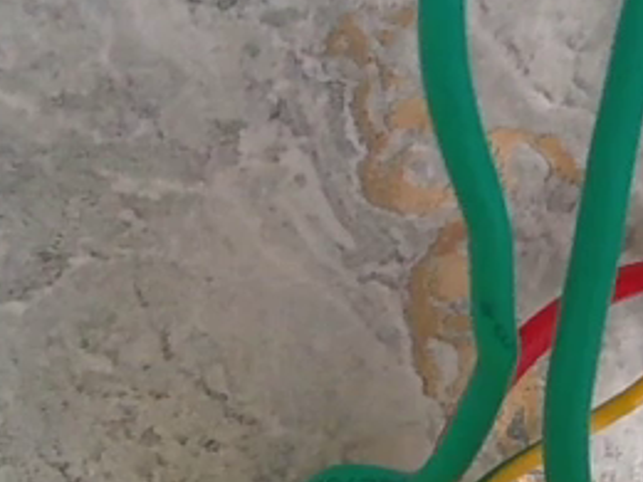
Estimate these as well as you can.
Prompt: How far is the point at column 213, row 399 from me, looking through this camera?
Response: About 0.089m

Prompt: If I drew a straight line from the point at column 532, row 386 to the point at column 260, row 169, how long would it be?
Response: About 0.036m

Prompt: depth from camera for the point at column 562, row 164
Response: About 0.087m

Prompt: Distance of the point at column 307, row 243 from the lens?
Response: About 0.085m

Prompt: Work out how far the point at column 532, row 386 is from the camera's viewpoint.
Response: About 0.095m

